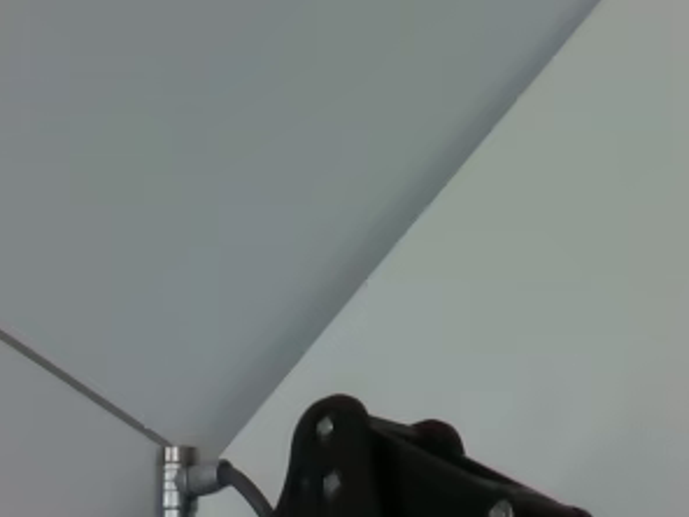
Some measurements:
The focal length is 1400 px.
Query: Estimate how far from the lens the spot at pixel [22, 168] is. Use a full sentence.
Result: Seen from the camera, the spot at pixel [22, 168] lies at a depth of 25.0 inches.
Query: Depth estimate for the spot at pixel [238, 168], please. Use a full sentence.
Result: The camera is separated from the spot at pixel [238, 168] by 26.6 inches.
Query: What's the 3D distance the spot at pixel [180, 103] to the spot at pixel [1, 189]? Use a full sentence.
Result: Measured point to point, the spot at pixel [180, 103] and the spot at pixel [1, 189] are 3.5 inches apart.
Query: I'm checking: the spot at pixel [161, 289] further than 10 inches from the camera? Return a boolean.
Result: true
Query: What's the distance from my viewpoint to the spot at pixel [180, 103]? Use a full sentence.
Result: Seen from the camera, the spot at pixel [180, 103] lies at a depth of 25.7 inches.
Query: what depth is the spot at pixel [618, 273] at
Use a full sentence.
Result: Looking through the camera, the spot at pixel [618, 273] is about 22.6 inches away.
